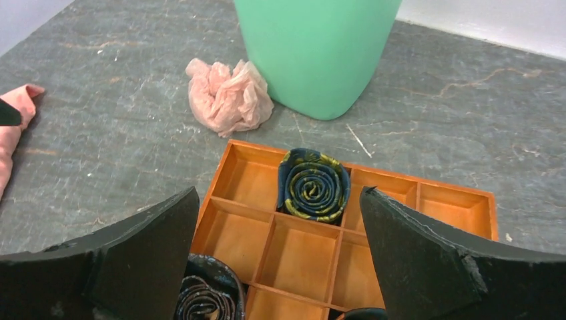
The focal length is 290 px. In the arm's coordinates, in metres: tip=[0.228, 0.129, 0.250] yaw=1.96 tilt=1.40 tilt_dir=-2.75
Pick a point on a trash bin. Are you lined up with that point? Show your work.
Trash bin: pixel (315, 40)
Spot straight below the gripper: (290, 269)
Gap right in the picture ≈ 0.037 m
Gap up in the picture ≈ 0.217 m
Picture right, in the arm's axes = (cos(yaw), sin(yaw)) = (cos(1.96), sin(1.96)) = (-0.379, 0.925)
Picture up, in the arm's axes = (-sin(yaw), cos(yaw)) = (-0.925, -0.379)
Move = gap right × picture right + gap up × picture up = 0.037 × (-0.379, 0.925) + 0.217 × (-0.925, -0.379) = (-0.215, -0.048) m
New position = tip + move = (0.228, 0.129) + (-0.215, -0.048) = (0.013, 0.081) m
Distance to move = √((-0.215)² + (-0.048)²) = 0.220 m
Lined up (within 0.02 m)? 0.220 ≥ 0.02, so no
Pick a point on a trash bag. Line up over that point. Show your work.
Trash bag: pixel (230, 103)
Spot straight below the gripper: (290, 269)
Gap right in the picture ≈ -0.078 m
Gap up in the picture ≈ 0.213 m
Picture right, in the arm's axes = (cos(yaw), sin(yaw)) = (cos(1.96), sin(1.96)) = (-0.379, 0.925)
Picture up, in the arm's axes = (-sin(yaw), cos(yaw)) = (-0.925, -0.379)
Move = gap right × picture right + gap up × picture up = -0.078 × (-0.379, 0.925) + 0.213 × (-0.925, -0.379) = (-0.167, -0.153) m
New position = tip + move = (0.228, 0.129) + (-0.167, -0.153) = (0.061, -0.024) m
Distance to move = √((-0.167)² + (-0.153)²) = 0.226 m
Lined up before the move (within 0.02 m)? 0.226 ≥ 0.02, so no
